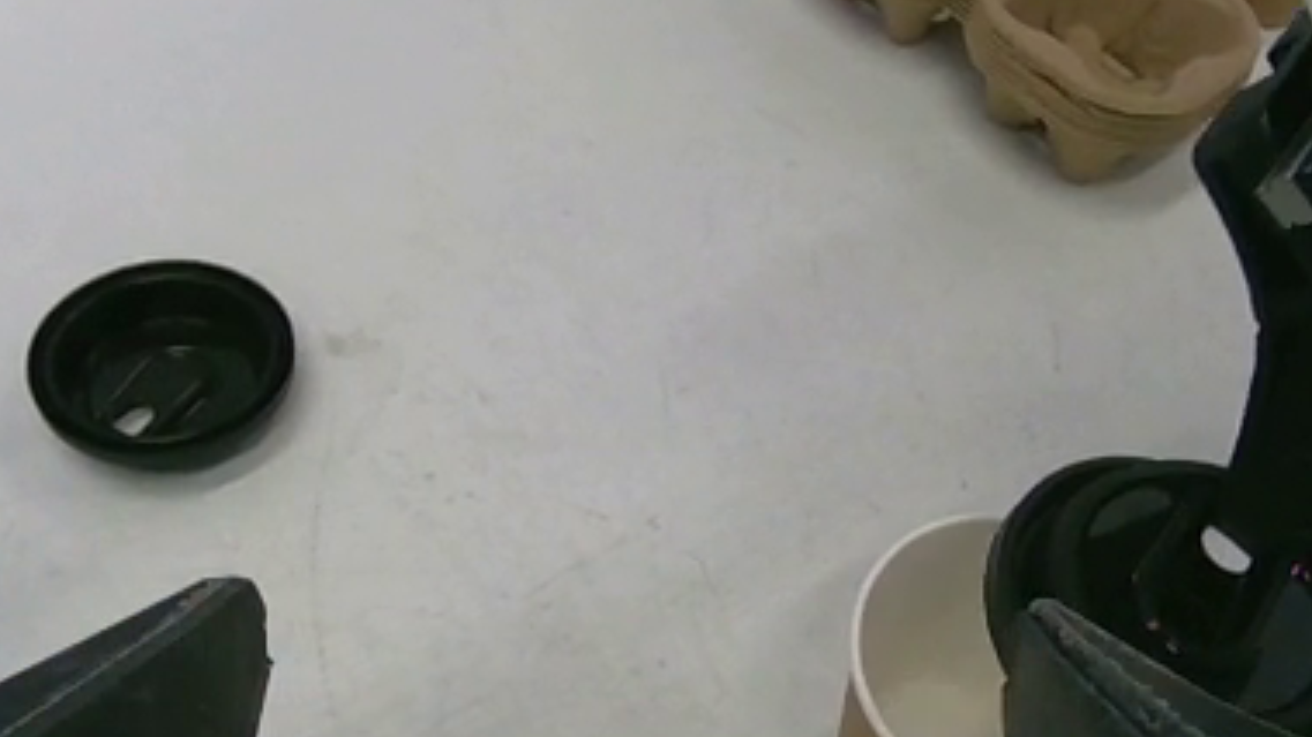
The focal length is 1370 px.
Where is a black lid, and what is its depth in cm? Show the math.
Position in the image: (164, 365)
Edges: (29, 365), (292, 365)
Apparent size = 292 − 29 = 263 px
Real size ≈ 8.8 cm
Distance = focal length × real size / apparent size = 1370 × 8.8 / 263 = 45.8 cm
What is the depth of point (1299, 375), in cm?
26.9
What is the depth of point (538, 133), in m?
0.576
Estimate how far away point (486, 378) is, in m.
0.505
